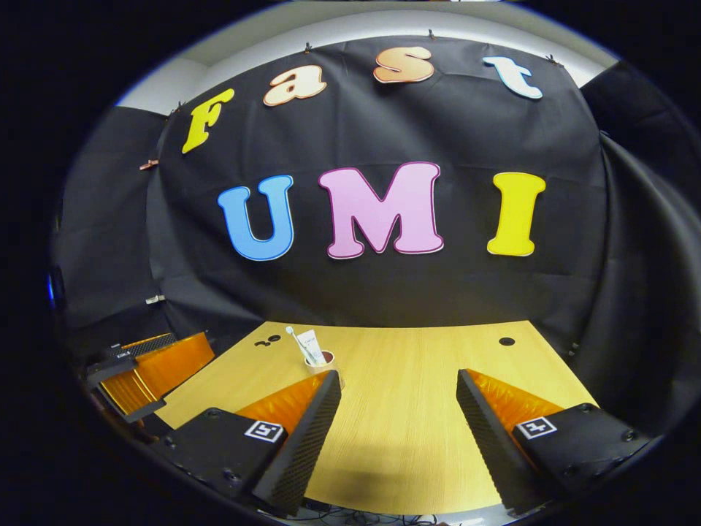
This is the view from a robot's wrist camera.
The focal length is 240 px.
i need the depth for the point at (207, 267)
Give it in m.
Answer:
Roughly 0.919 meters from the viewpoint.
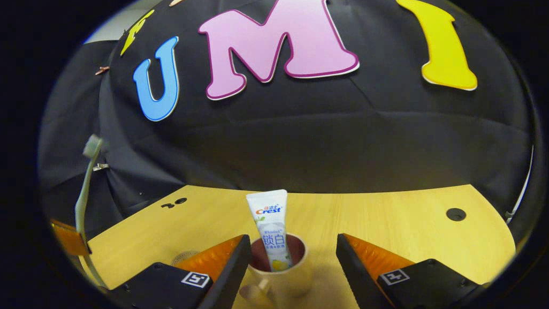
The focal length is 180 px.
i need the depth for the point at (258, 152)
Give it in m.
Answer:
Roughly 0.448 meters from the viewpoint.
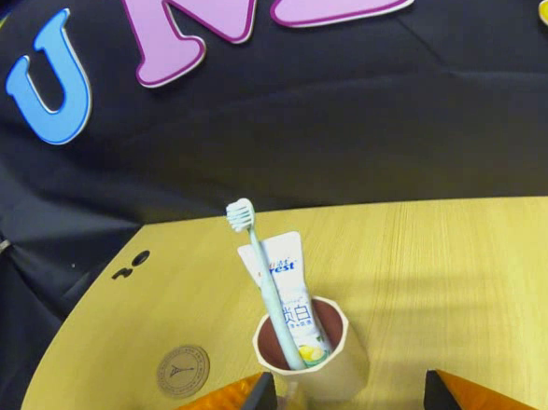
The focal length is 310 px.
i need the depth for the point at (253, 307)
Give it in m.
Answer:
Roughly 0.382 meters from the viewpoint.
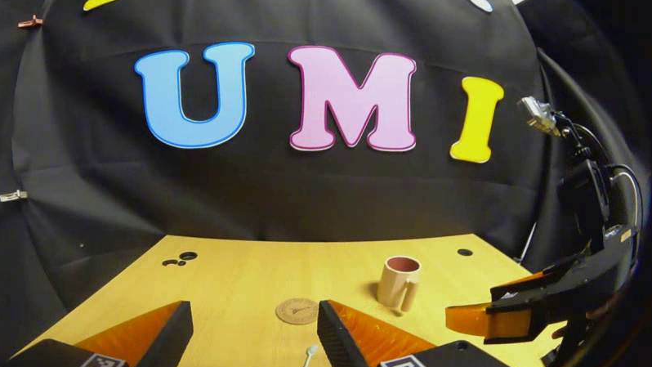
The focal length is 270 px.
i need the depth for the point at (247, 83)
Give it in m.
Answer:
Roughly 0.621 meters from the viewpoint.
